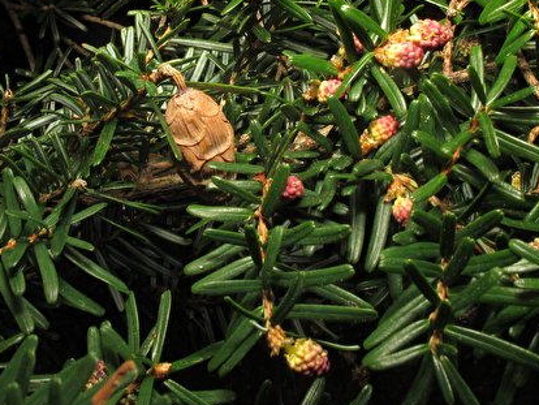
i need the depth for the small young cone at <198, 130>
In inches, please. 7.0
Compared to the spot at <412, 327>, how much farther from the lens is the spot at <69, 185>? In inches, please. 1.1
What's the range from the camera to the spot at <16, 275>? In inches, please. 7.0
Checking: how far is the spot at <520, 119> from my camera right now? In inches, please. 6.6
